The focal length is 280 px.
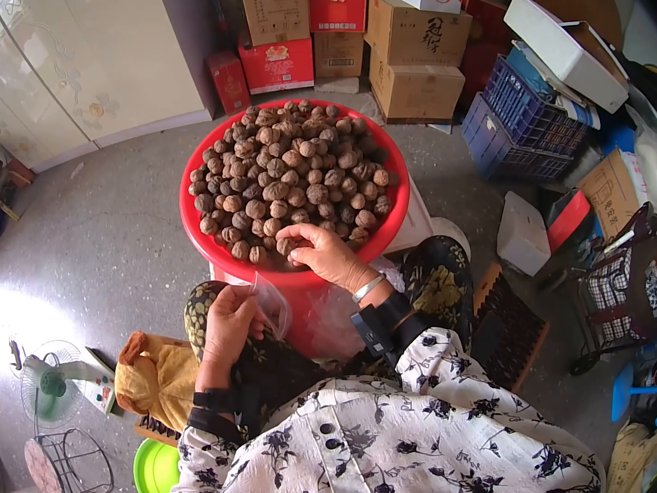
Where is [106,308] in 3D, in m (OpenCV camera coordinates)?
(-0.951, 0.266, 0.911)

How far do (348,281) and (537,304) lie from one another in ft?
3.439

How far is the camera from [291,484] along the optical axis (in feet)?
0.655

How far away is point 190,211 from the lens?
513mm

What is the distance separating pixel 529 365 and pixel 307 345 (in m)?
0.612

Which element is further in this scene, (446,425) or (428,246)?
(428,246)

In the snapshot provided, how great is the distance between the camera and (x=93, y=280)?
971mm

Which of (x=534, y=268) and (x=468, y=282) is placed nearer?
(x=468, y=282)

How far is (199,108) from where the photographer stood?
117.2cm

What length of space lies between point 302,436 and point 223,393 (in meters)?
0.140

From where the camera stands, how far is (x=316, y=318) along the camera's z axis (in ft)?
1.886

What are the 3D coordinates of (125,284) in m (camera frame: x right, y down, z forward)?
(-0.850, 0.157, 0.954)

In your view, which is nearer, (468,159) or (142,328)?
(142,328)

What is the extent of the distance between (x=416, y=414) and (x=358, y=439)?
0.067 m

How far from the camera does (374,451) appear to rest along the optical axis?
0.738ft

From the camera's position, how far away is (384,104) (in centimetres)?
123.0

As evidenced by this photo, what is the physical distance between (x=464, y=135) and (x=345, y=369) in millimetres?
1321

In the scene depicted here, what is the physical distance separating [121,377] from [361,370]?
1.753 ft

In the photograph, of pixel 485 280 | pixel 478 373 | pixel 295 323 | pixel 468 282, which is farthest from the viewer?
pixel 485 280

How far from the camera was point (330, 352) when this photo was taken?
54.3 centimetres

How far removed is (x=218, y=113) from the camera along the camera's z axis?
4.402 feet

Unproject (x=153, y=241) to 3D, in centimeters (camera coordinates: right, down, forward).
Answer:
(-73.1, -2.4, 101.8)

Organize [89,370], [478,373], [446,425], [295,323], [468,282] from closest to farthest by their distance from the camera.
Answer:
[446,425]
[478,373]
[468,282]
[295,323]
[89,370]
